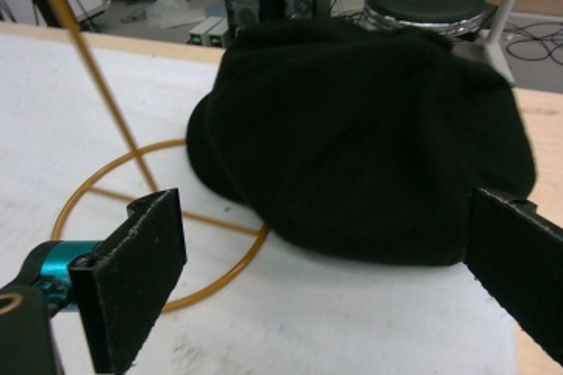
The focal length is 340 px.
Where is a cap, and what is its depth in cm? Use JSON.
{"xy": [371, 132], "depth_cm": 19.2}
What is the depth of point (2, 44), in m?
0.480
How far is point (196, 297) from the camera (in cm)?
20.4
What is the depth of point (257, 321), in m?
0.194
